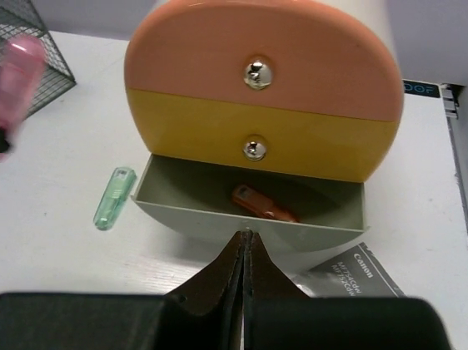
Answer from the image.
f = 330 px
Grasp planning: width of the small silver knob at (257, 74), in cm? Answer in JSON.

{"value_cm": 1.9}

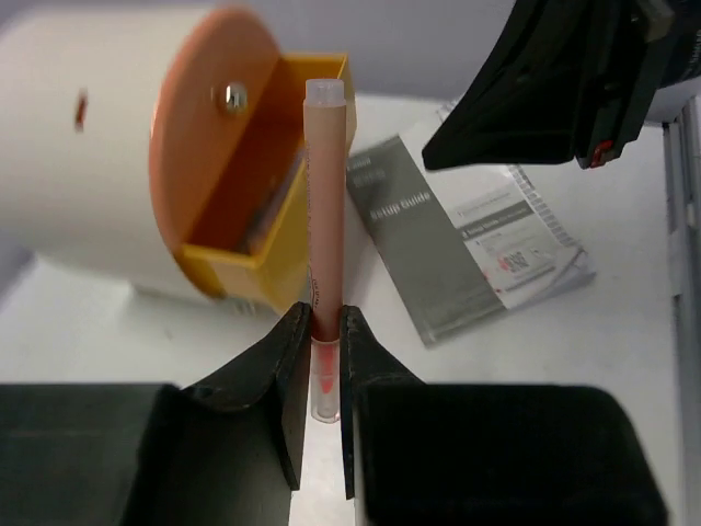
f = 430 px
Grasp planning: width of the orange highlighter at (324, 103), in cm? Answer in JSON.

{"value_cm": 1.1}

